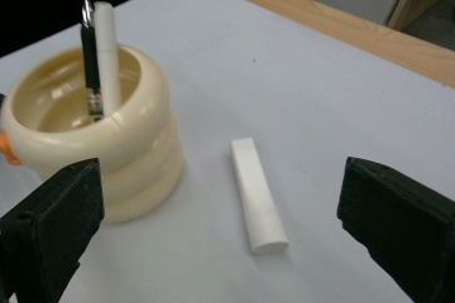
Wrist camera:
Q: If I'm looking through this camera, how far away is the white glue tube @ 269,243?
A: 17 cm
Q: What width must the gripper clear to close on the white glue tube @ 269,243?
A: 2 cm
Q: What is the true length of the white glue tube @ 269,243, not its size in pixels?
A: 9 cm
